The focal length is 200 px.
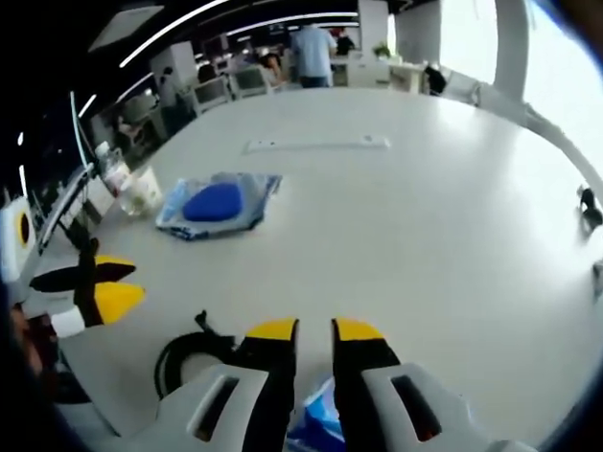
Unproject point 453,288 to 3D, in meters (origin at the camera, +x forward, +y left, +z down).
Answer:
(0.160, -0.158, 0.065)

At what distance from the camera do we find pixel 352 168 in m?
0.31

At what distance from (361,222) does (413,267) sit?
0.268ft

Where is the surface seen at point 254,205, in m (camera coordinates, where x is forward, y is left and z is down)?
(0.267, 0.063, -0.028)

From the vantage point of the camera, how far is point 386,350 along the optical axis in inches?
2.66

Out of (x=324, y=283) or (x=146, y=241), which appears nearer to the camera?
(x=324, y=283)

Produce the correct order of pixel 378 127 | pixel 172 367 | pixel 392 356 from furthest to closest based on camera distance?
pixel 378 127, pixel 172 367, pixel 392 356

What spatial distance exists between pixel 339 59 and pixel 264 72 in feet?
3.80

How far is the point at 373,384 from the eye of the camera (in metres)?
0.05

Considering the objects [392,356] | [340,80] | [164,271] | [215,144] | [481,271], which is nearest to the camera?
[392,356]

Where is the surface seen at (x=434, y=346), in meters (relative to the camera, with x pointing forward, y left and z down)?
(0.130, -0.119, 0.109)

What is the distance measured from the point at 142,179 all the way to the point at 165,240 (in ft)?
0.40

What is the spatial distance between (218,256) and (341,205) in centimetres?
16.9

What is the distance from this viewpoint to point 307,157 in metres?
0.35

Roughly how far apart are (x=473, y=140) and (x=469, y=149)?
0.09 meters

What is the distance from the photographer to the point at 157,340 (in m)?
0.17

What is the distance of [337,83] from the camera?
2462 millimetres

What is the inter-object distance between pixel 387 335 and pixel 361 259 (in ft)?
0.27

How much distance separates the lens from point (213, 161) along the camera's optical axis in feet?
1.32

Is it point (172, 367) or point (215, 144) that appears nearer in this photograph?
point (172, 367)

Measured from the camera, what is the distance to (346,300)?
17.8 centimetres

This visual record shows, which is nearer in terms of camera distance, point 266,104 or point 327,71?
point 266,104

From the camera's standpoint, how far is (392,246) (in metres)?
0.21
